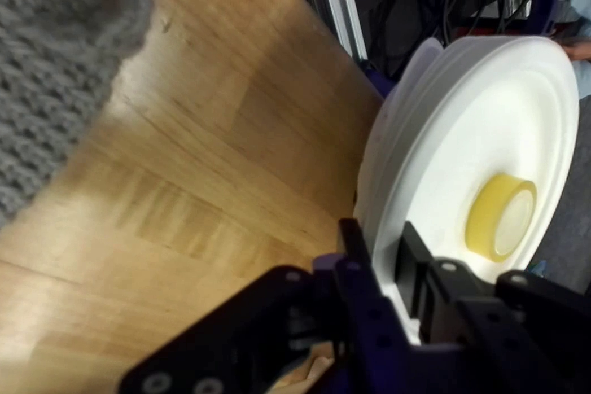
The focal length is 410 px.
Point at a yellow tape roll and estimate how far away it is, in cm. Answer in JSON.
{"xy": [498, 218], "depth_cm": 20.4}
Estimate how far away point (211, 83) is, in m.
0.169
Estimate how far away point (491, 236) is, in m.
0.208
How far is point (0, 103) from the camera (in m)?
0.114
